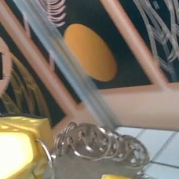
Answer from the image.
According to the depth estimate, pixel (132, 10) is 63.0 centimeters from the camera.
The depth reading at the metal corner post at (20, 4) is 82.0 centimeters.
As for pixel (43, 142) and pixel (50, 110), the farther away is pixel (50, 110).
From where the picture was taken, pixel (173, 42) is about 61.6 centimeters away.
